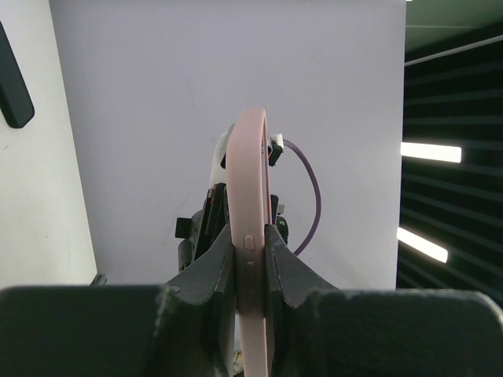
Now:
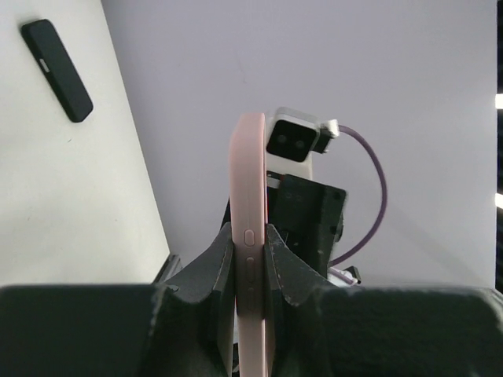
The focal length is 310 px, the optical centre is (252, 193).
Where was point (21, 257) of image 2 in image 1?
out of view
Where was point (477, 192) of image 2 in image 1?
[385, 226]
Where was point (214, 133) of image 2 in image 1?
[157, 153]
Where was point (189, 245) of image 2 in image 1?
[117, 266]
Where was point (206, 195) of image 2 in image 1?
[142, 214]
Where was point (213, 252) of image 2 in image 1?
on the gripper
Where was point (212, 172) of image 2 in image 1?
[151, 191]
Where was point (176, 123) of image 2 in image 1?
[117, 139]
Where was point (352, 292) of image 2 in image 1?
on the gripper
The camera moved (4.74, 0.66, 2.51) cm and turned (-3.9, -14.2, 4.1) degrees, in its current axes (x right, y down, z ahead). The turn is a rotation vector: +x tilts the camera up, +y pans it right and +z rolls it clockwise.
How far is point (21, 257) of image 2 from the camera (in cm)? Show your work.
Match in image 1: out of view, so can't triangulate
Depth ≈ 35.5 cm
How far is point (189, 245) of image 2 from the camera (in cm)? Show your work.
Match in image 1: (117, 266)
Lens distortion: small
Without the rotation = (117, 266) rotated by (3.9, 14.2, -4.1) degrees = (206, 246)
Shift in x = 206 - 189 = 17 px
Pixels from centre = 206 - 252 = -46 px
Depth = (focal length · move right - pixels from centre · move ahead) / shift = (310 · 4.74 - (-46) · 2.51) / 17 = (1469.4 - (-115.46)) / 17 = 1584.86 / 17 = 93.2 cm
